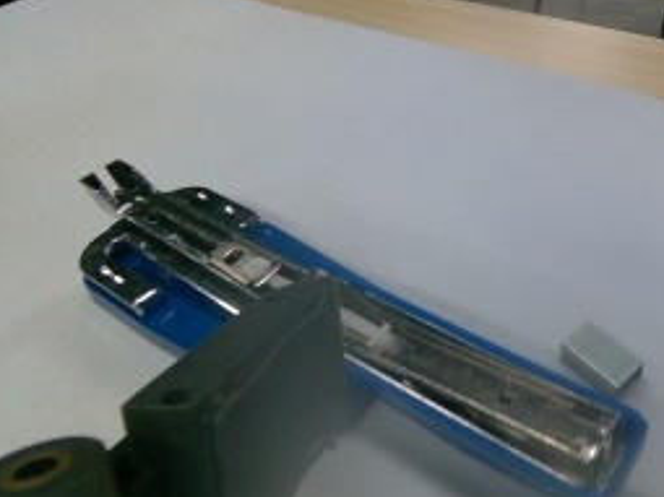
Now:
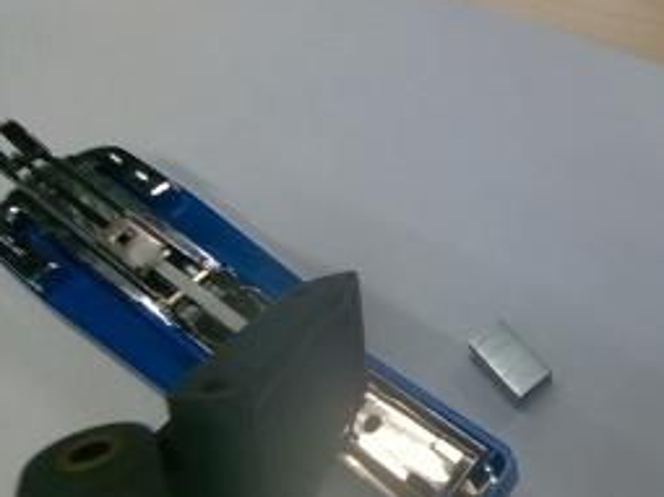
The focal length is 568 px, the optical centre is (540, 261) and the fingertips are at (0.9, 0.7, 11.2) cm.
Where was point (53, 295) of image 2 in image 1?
[153, 319]
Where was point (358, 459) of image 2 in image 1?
[495, 432]
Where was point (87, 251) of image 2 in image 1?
[192, 272]
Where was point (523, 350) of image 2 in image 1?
[614, 347]
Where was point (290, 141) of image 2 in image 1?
[360, 178]
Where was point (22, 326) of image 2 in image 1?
[117, 353]
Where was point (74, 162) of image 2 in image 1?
[173, 196]
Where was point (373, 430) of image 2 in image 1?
[506, 405]
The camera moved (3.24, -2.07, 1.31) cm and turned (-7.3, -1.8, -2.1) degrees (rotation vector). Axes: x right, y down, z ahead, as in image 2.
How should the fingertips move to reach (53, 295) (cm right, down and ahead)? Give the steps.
In image 1: (153, 319)
Lens distortion: small
With the camera's turn undone = (153, 319) rotated by (7.3, 1.8, 2.1) degrees = (179, 232)
Shift in x = 179 - 53 = 126 px
Pixels from centre = 179 - 540 = -361 px
Depth = (focal length * move right - pixels from centre * move ahead) / shift = (568 * 3.24 - (-361) * 1.31) / 126 = (1840.32 - (-472.91)) / 126 = 2313.23 / 126 = 18.4 cm
Right of the camera ~ -16.0 cm
Down from the camera ~ 1.1 cm
Offset = (right, down, depth) - fingertips = (-16.0, 1.1, 18.4) - (0.9, 0.7, 11.2) = (-16.9, 0.4, 7.2) cm
Between the fingers? no
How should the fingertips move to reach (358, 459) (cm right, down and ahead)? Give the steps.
In image 1: (495, 432)
Lens distortion: small
With the camera's turn undone = (495, 432) rotated by (7.3, 1.8, 2.1) degrees = (509, 354)
Shift in x = 509 - 358 = 151 px
Pixels from centre = 509 - 540 = -31 px
Depth = (focal length * move right - pixels from centre * move ahead) / shift = (568 * 3.24 - (-31) * 1.31) / 151 = (1840.32 - (-40.61)) / 151 = 1880.93 / 151 = 12.5 cm
Right of the camera = (x - centre x) * depth / focal length = (358 - 540) * 12.5 / 568 = -4.0 cm
Down from the camera = (y - centre y) * depth / focal length = (459 - 261) * 12.5 / 568 = 4.4 cm
Offset = (right, down, depth) - fingertips = (-4.0, 4.4, 12.5) - (0.9, 0.7, 11.2) = (-4.9, 3.7, 1.3) cm
Between the fingers? no
